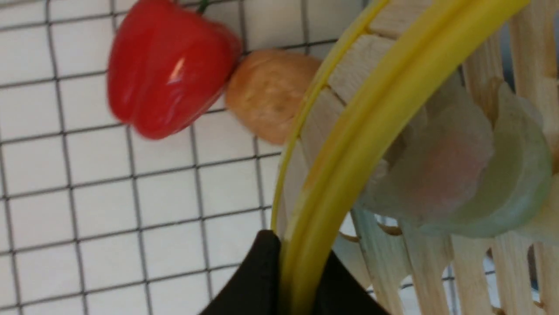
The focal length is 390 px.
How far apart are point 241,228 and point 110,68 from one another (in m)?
0.143

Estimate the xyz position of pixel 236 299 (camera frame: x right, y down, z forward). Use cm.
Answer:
(-0.9, 2.7, 7.8)

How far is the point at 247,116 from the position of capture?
0.860 feet

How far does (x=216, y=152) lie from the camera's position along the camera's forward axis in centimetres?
29.4

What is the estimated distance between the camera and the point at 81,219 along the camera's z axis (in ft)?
0.949

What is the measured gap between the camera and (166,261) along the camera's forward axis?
0.964 ft

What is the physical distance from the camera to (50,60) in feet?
0.938

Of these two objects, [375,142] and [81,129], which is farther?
[81,129]

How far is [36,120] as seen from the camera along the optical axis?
0.938 feet

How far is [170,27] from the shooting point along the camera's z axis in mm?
225

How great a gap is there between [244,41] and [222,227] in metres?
0.140

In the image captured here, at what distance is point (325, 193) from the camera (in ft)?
0.245

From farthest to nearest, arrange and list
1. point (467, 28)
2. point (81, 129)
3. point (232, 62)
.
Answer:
point (81, 129), point (232, 62), point (467, 28)

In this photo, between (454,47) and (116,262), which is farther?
(116,262)

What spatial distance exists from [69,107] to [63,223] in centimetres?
8.5

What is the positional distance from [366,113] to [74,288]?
29.5 cm

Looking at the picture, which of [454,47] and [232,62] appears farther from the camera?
[232,62]

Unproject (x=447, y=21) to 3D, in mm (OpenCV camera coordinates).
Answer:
(26, -22, 63)

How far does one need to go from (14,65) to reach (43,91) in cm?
2.7

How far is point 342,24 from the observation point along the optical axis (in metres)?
0.298

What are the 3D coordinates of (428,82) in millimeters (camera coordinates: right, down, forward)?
(24, -13, 65)

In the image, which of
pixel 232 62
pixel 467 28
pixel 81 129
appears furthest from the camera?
pixel 81 129

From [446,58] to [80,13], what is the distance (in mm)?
294
